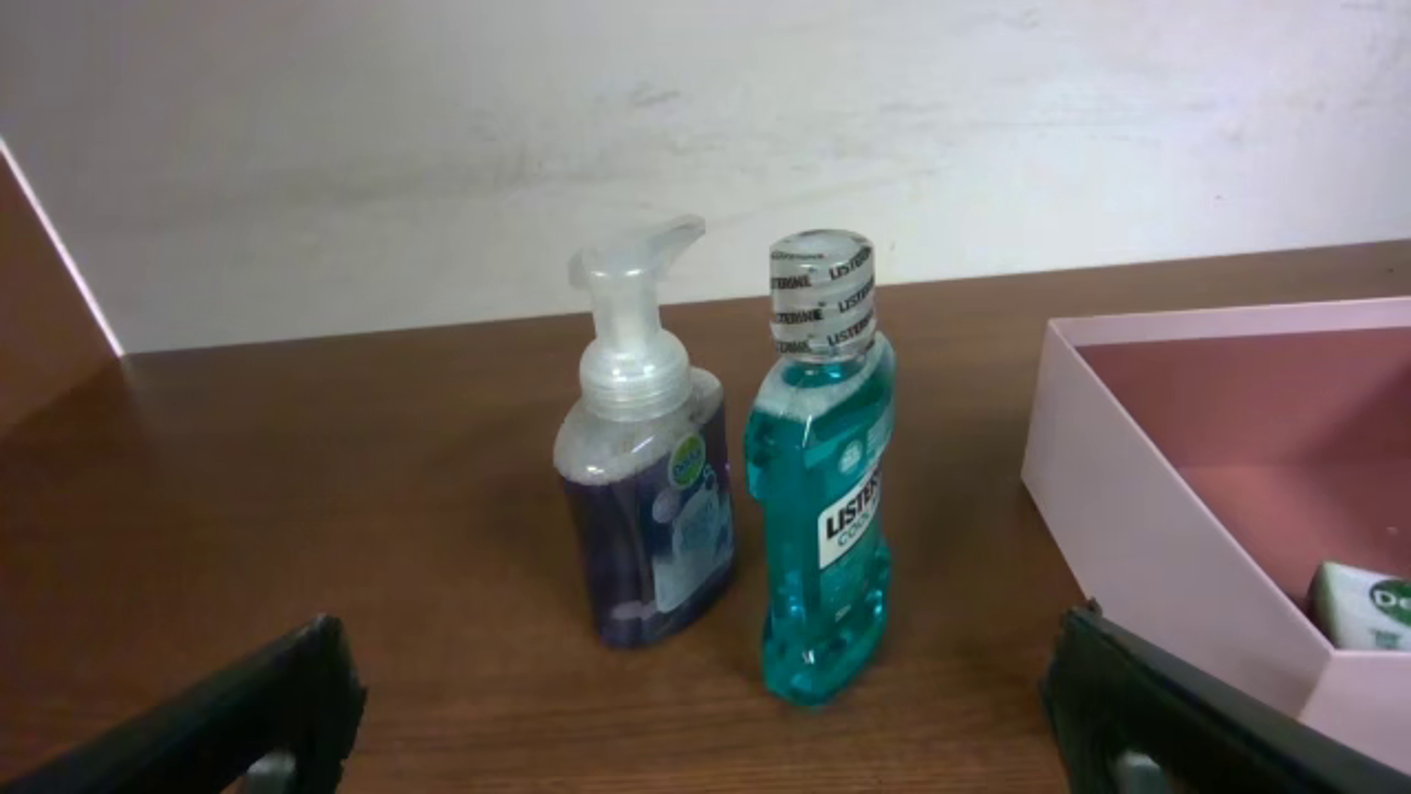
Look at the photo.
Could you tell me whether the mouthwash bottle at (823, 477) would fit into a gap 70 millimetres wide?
yes
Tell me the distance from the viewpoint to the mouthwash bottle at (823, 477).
217 millimetres
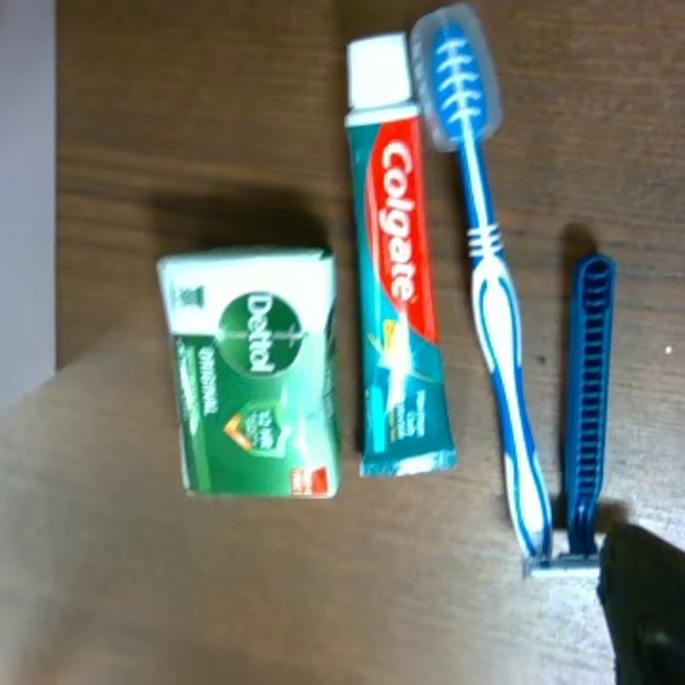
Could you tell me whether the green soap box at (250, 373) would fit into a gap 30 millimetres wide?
no
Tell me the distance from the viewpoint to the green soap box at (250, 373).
201 millimetres
